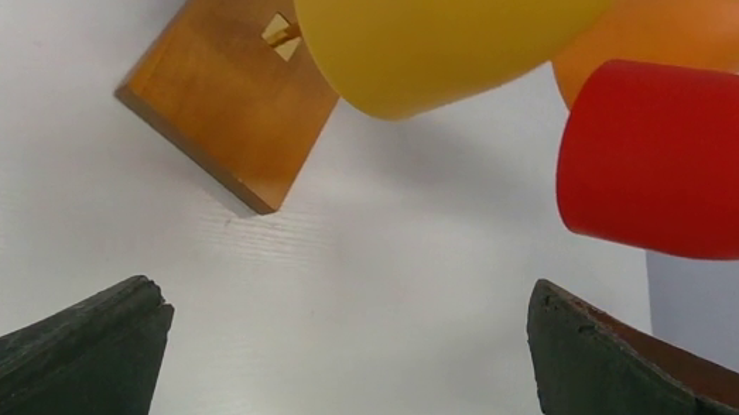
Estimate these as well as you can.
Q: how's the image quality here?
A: a bit soft and grainy, but fairly well lit
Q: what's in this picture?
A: a close view of a pale surface with a flat brown wooden piece, some smooth rounded yellow, orange and red objects, and two dark gripper fingers at the bottom.
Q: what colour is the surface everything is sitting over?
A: it's a whitish, pale grey colour.
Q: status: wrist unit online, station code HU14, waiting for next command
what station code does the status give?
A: HU14
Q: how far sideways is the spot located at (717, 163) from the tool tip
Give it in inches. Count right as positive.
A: 5.6
